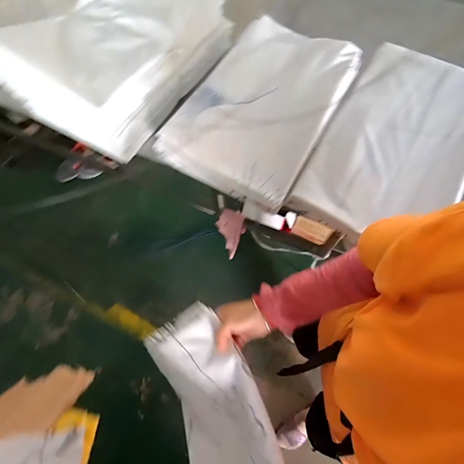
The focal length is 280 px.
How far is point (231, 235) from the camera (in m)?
1.024
